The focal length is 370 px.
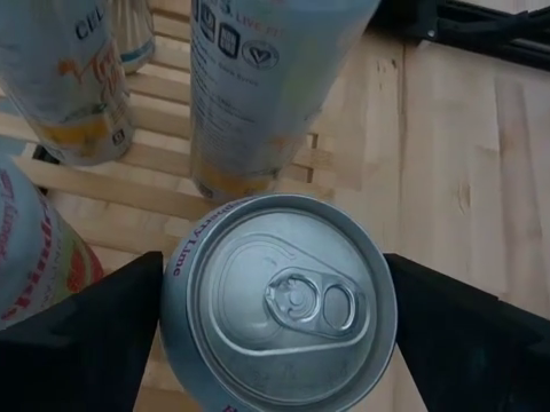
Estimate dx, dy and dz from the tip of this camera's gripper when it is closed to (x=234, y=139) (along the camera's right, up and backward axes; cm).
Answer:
(-1.8, 4.8, -4.1)

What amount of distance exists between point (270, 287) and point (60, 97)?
12.8 centimetres

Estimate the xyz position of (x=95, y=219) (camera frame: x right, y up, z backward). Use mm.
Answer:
(-105, -8, -208)

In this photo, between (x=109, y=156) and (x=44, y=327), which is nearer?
(x=44, y=327)

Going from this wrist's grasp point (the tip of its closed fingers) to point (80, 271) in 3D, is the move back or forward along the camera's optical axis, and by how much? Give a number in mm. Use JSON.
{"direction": "forward", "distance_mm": 38}

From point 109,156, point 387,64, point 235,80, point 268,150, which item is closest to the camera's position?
point 235,80

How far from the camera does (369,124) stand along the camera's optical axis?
0.490 metres

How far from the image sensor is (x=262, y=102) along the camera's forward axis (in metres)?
0.127

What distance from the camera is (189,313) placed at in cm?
8.6

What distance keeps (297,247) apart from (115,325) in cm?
4.9

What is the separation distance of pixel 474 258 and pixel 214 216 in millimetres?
432

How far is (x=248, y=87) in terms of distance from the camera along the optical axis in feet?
0.397

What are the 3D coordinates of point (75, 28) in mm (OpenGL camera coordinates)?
(-74, 66, -131)

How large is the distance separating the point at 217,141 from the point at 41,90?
7.5 centimetres

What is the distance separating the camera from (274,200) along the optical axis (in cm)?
10.1

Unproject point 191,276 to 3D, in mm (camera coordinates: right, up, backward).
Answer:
(-20, -17, -89)

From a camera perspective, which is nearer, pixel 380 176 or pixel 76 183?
pixel 76 183

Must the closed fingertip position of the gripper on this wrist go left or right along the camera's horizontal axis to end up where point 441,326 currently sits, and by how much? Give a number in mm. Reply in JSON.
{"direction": "right", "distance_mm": 34}

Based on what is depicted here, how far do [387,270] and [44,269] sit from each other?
10.4 centimetres

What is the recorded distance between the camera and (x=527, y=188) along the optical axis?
1.649 ft

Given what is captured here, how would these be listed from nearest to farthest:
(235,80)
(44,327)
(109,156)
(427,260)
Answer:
1. (44,327)
2. (235,80)
3. (109,156)
4. (427,260)

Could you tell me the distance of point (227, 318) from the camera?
0.088 meters

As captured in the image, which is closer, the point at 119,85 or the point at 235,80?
the point at 235,80

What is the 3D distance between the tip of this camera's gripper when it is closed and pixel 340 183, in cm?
35.0

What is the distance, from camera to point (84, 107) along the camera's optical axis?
16.4 centimetres

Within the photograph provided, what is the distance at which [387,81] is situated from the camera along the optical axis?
524 millimetres

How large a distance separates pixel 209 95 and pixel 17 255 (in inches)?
3.26
